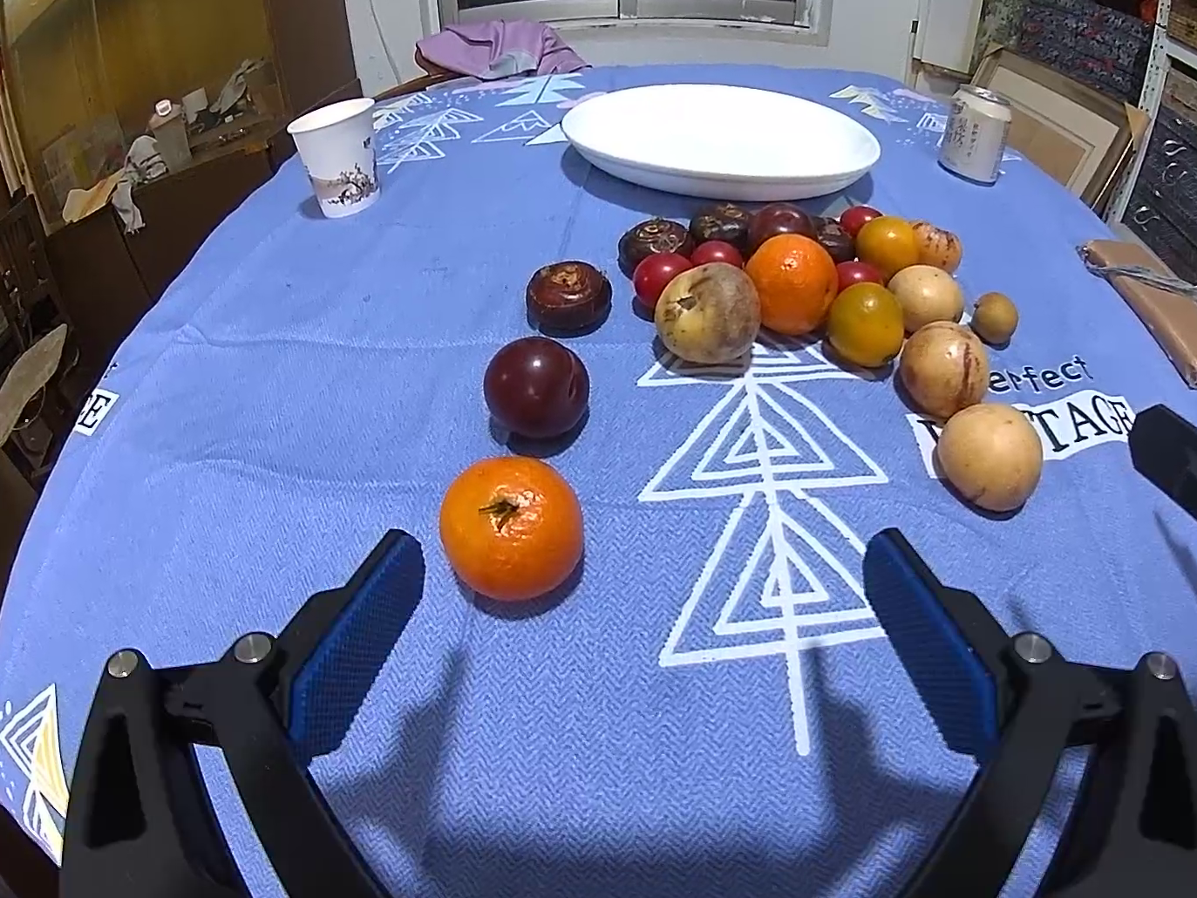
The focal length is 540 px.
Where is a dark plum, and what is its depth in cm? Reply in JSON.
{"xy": [535, 388], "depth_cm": 18.9}
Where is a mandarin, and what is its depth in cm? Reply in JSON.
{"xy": [512, 527], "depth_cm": 14.2}
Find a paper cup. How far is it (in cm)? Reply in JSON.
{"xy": [335, 157], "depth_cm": 33.0}
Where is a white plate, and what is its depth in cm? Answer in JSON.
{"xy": [721, 139], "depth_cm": 43.9}
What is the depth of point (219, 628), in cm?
13.8
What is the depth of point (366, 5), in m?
1.074
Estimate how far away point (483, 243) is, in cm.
32.0
